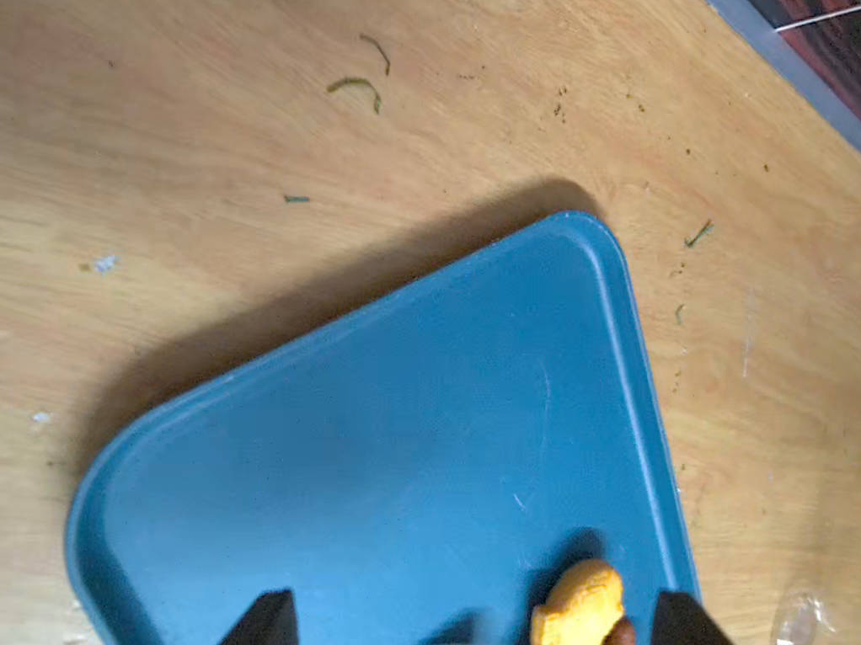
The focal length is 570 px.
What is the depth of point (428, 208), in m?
0.211
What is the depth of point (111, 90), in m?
0.154
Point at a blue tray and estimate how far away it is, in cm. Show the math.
Position in the image: (436, 451)
Edges: (65, 549), (658, 415)
Size in pixels = √((658 - 65)² + (549 - 415)²) = 608 px
Real size ≈ 23.3 cm
Distance from the camera = focal length · real size / size in pixels = 570 · 23.3 / 608 = 21.8 cm
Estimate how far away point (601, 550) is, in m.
0.272
